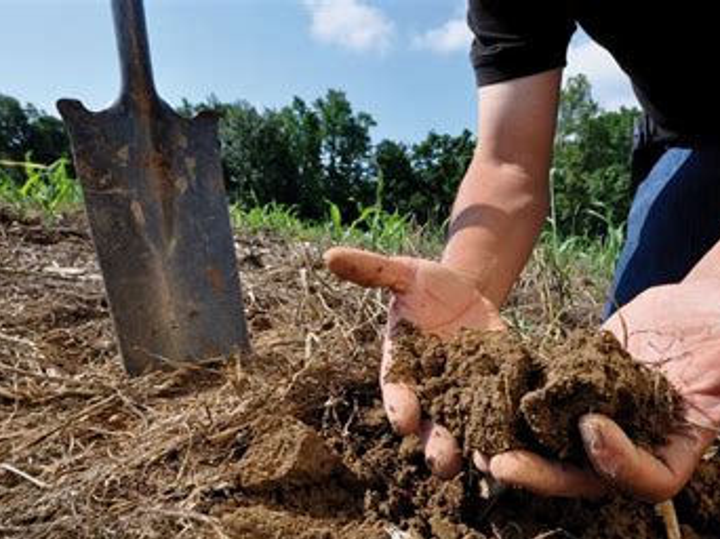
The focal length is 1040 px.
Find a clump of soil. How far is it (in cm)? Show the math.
Pixel: (531, 390)
Edge pixels: (390, 371), (681, 407)
Span in the image = sqrt((681 - 390)^2 + (407 - 371)^2) = 293 px
True span: about 20.1 cm
Depth = focal length * true span / span in the image = 1040 * 20.1 / 293 = 71.3 cm
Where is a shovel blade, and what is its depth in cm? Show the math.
Pixel: (158, 230)
Edge pixels: (125, 97), (192, 361)
Span in the image = sqrt((192 - 125)^2 + (361 - 97)^2) = 272 px
True span: about 26.7 cm
Depth = focal length * true span / span in the image = 1040 * 26.7 / 272 = 102.1 cm
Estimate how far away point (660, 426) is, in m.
0.718
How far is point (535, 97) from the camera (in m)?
1.087
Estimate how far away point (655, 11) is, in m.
1.100
